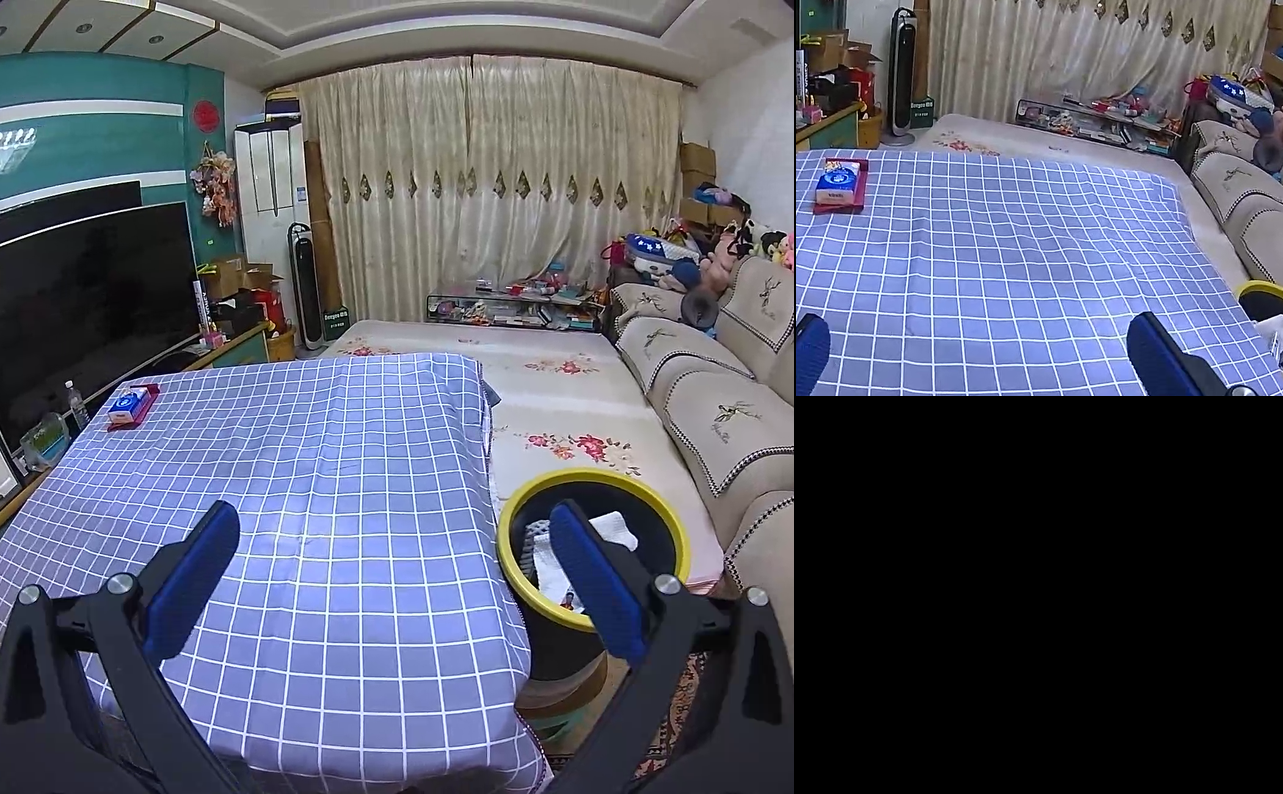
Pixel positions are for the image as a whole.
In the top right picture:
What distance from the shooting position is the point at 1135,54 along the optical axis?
2761 mm

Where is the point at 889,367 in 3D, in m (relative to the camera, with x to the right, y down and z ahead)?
(-0.118, 0.138, 0.255)

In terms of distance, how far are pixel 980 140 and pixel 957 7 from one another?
1.211 metres

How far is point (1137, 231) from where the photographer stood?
528mm

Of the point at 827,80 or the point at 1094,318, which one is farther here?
the point at 827,80

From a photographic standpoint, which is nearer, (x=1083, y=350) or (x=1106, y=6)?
(x=1083, y=350)

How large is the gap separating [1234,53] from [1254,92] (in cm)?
44.0

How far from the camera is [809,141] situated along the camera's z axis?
1558 millimetres

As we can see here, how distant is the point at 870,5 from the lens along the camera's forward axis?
208.6 centimetres

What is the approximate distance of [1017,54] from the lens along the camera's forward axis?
279.2cm

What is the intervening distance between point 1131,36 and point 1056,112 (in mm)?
899

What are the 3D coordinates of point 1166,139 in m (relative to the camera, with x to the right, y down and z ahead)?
(0.995, -0.454, 2.704)

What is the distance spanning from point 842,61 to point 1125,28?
6.883 feet

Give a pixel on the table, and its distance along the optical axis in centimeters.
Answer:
(977,290), 36.0 centimeters

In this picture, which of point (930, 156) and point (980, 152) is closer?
point (930, 156)

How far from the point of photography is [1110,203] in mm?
578

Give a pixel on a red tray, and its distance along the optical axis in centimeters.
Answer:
[860,187], 47.3 centimeters

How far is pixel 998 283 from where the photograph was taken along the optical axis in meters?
0.375

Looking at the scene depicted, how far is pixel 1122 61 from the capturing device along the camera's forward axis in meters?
2.798
